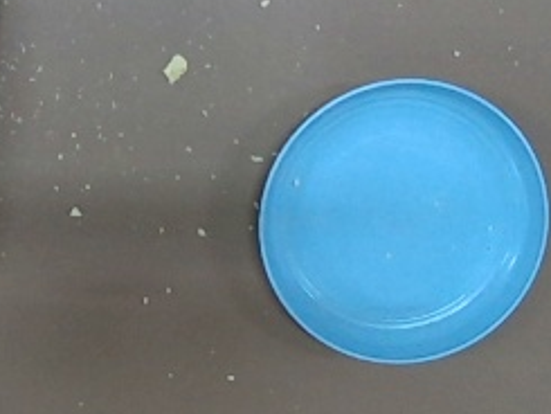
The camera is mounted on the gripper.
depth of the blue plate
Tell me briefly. Somewhere near 609 mm.
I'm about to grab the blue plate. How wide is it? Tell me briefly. That'd be about 199 mm.
